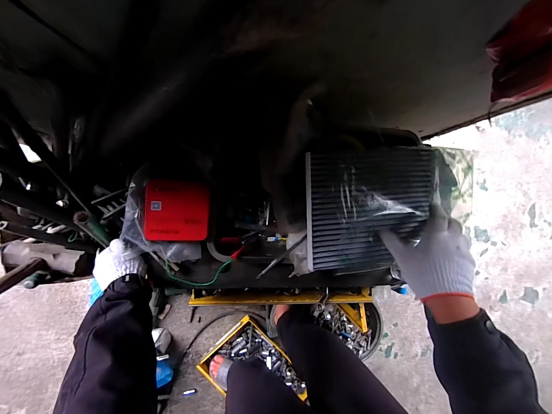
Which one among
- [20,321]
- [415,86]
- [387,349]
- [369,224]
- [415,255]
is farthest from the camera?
[387,349]

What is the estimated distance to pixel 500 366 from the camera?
0.286m

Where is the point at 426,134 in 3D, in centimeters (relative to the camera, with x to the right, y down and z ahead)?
(50.5, -24.2, 79.9)

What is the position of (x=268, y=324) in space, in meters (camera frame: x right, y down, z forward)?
(-0.034, 0.573, 1.161)

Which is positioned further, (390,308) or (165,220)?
(390,308)

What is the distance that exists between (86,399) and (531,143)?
7.972 ft

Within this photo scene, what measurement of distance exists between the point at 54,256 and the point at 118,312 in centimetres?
44.7

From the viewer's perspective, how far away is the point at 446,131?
2.532 feet

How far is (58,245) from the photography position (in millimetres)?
672

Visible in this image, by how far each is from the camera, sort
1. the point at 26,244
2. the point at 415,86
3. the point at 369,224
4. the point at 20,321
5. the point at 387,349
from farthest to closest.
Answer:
the point at 387,349 → the point at 20,321 → the point at 26,244 → the point at 415,86 → the point at 369,224

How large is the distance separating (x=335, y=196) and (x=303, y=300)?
40.7 centimetres

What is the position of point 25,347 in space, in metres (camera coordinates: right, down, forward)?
(-1.087, 0.610, 1.033)

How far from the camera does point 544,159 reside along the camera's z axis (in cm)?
159.1

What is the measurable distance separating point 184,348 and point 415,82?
4.393ft

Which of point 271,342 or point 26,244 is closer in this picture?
point 26,244

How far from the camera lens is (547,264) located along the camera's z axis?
1493mm

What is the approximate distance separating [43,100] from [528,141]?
7.897 ft

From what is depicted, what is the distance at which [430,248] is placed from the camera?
352mm

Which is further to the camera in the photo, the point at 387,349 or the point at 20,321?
the point at 387,349

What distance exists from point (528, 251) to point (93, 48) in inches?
86.53

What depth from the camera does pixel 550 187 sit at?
156.9 cm

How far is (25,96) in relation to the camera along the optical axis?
1.113 feet

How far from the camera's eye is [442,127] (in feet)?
2.426
